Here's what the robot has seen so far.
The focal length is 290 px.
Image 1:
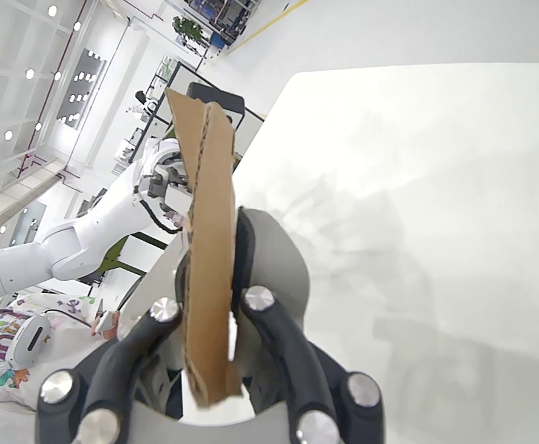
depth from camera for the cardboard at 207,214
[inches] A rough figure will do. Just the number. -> 4
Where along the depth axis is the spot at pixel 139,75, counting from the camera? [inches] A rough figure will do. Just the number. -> 207
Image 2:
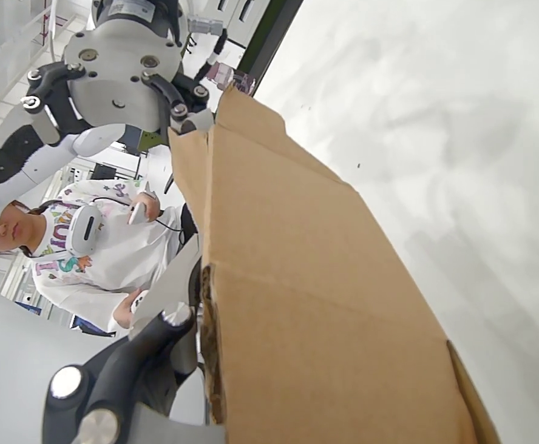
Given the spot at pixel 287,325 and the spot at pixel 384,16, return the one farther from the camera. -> spot at pixel 384,16
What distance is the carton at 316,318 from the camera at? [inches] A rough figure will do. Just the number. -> 3
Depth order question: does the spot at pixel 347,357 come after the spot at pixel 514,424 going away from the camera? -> No
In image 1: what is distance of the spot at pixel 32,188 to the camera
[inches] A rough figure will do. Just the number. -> 205
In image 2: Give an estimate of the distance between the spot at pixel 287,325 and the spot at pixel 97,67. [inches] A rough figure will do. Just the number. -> 7
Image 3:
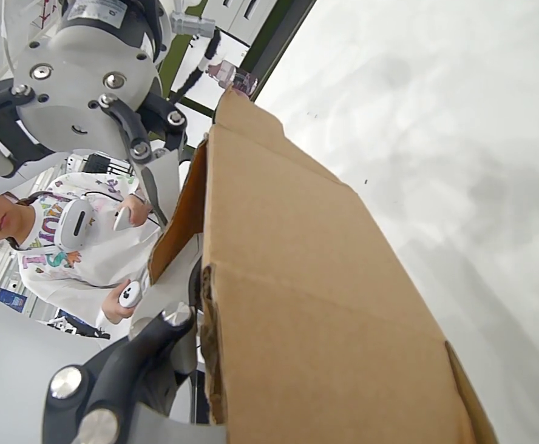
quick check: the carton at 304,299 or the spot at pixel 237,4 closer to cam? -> carton at 304,299
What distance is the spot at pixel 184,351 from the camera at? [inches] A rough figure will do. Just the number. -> 3
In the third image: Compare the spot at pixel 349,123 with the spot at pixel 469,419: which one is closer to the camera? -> spot at pixel 469,419
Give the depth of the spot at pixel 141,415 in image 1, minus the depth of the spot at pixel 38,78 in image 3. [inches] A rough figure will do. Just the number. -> -3
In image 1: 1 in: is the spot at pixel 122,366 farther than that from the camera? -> Yes
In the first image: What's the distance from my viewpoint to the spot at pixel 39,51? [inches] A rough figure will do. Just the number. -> 188
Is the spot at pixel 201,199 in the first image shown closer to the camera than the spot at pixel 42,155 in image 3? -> Yes
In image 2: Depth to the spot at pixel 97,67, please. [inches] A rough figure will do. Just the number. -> 6
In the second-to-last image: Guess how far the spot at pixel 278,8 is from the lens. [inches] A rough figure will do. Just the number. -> 37
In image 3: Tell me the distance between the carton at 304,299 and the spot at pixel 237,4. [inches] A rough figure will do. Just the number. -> 60
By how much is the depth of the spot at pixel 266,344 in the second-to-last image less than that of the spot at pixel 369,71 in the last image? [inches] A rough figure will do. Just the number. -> 11
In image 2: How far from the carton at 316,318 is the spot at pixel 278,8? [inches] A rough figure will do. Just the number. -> 44
